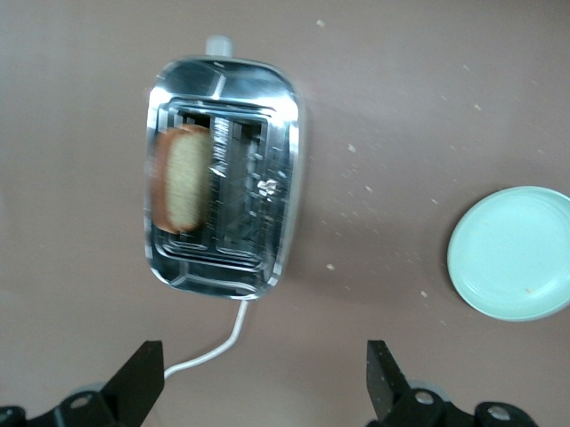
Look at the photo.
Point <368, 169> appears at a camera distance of 50.6 cm.
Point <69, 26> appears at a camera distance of 51.0 cm.
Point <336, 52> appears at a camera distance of 48.0 cm.
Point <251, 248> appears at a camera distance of 36.3 cm.
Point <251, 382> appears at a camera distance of 59.9 cm.
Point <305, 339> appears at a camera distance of 57.2 cm.
